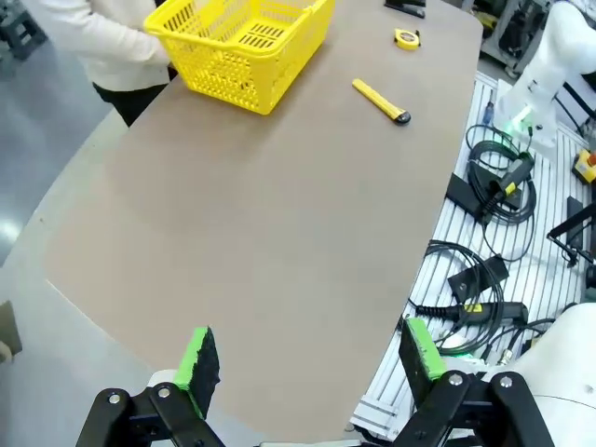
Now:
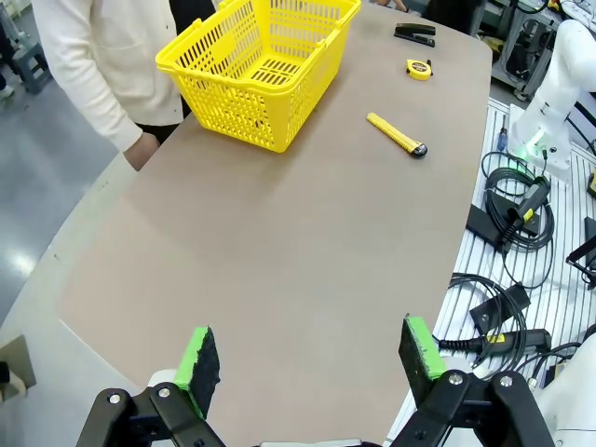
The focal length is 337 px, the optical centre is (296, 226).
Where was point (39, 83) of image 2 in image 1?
[27, 49]
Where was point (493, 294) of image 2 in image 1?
[471, 264]
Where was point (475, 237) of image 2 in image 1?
[456, 207]
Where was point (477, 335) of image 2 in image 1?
[454, 303]
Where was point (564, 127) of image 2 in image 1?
[552, 105]
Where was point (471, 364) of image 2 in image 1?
[448, 332]
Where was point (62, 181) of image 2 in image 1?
[49, 145]
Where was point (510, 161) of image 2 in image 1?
[495, 135]
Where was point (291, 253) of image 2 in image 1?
[272, 213]
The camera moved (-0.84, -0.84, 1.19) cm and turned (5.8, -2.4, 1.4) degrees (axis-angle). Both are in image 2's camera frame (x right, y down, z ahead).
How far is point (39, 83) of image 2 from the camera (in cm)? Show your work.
Same point in image 1: (27, 49)
Lens distortion: too large to triangulate
Depth by eye ≈ 231.2 cm
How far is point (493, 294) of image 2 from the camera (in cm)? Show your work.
Same point in image 1: (471, 264)
Lens distortion: too large to triangulate
Depth by eye ≈ 60.3 cm
